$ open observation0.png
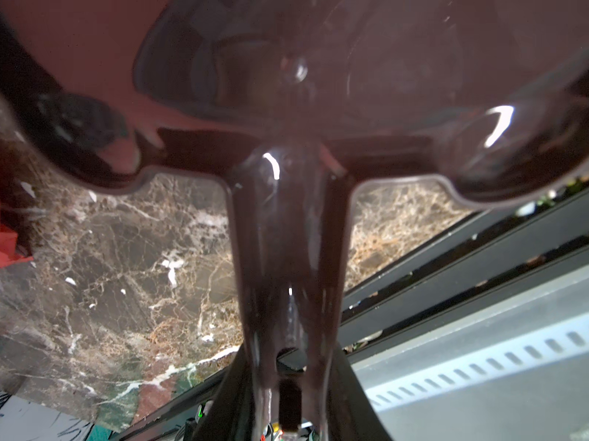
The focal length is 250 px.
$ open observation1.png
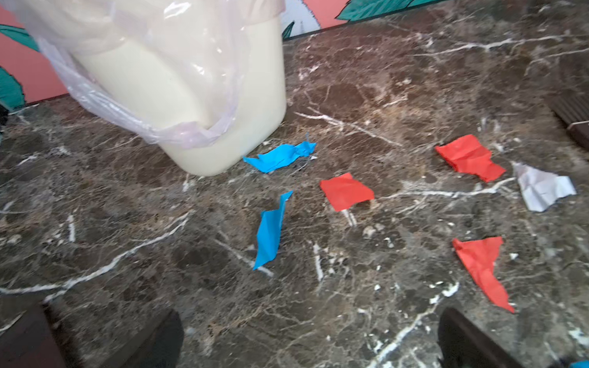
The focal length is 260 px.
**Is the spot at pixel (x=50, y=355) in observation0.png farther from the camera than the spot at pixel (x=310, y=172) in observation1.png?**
No

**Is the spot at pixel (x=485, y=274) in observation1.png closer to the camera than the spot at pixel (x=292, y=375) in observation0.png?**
No

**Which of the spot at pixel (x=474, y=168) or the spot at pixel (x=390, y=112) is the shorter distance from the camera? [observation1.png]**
The spot at pixel (x=474, y=168)

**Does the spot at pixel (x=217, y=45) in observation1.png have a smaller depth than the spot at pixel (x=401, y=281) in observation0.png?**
No

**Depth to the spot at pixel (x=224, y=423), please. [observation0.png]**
5.6 cm

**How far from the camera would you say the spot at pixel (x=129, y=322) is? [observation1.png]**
30.0 cm

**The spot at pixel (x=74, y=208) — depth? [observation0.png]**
12.9 cm

